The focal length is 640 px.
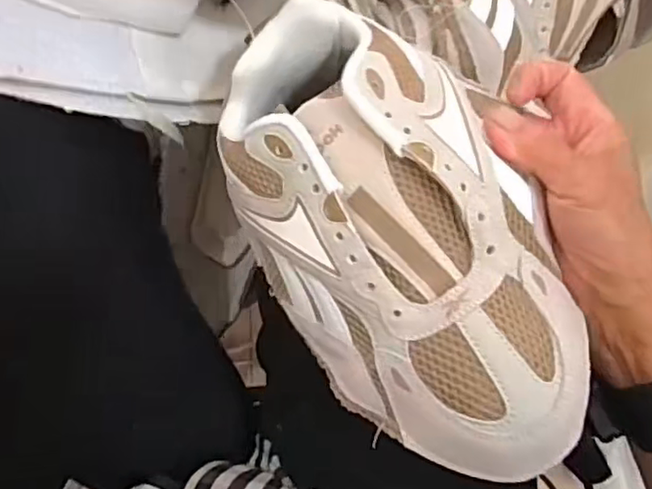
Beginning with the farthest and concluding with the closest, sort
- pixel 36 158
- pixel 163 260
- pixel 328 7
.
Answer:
pixel 163 260
pixel 36 158
pixel 328 7

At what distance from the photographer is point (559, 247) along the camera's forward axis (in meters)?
0.303

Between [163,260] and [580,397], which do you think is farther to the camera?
[163,260]

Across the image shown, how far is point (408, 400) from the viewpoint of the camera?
0.952 ft

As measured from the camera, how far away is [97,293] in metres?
0.426

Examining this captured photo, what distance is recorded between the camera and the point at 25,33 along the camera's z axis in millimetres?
322

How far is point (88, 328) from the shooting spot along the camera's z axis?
0.423m

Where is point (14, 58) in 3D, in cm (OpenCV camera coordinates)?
(-15.9, -9.5, 32.1)

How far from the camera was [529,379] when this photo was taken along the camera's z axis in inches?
10.74

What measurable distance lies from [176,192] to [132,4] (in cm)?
19.7

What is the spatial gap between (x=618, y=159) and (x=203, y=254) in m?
0.342

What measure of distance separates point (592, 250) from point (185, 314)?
0.287 metres

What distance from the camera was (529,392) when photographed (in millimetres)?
272

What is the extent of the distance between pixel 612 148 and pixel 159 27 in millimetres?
256

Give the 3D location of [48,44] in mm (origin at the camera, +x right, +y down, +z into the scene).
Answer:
(-146, -105, 329)

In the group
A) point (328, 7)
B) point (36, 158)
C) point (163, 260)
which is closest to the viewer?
point (328, 7)

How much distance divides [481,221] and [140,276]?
0.259m

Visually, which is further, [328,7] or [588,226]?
[328,7]

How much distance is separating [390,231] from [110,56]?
0.188 m

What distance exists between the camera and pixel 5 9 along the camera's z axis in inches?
12.35

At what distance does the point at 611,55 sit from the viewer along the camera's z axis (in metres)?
0.539

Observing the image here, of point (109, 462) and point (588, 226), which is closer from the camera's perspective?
point (588, 226)

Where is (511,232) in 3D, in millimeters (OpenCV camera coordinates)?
(85, -6, 292)
